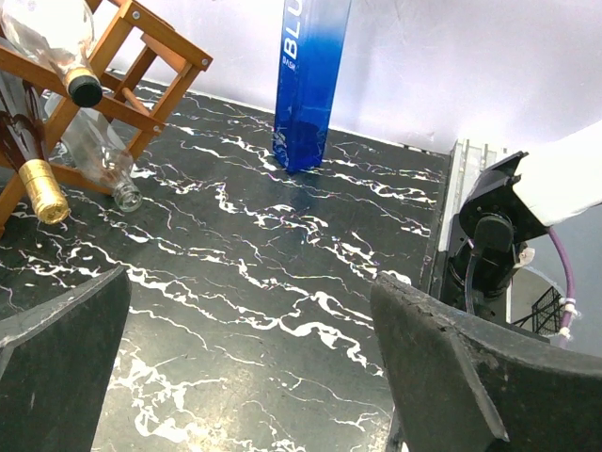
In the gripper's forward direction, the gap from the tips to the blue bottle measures 39 cm.
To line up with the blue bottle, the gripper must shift right.
